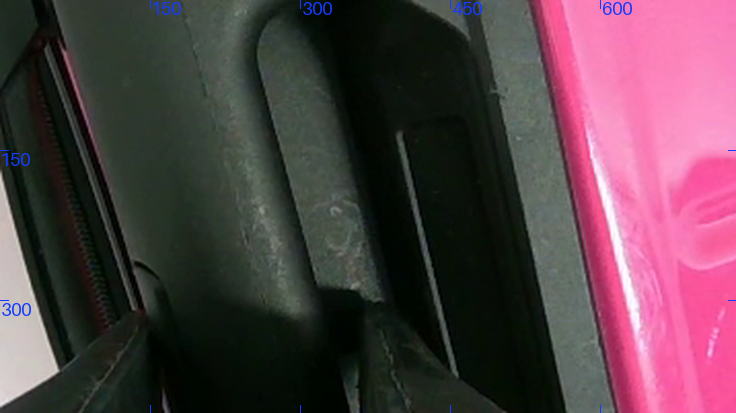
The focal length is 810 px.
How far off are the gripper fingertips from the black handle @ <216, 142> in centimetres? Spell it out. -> Five centimetres.
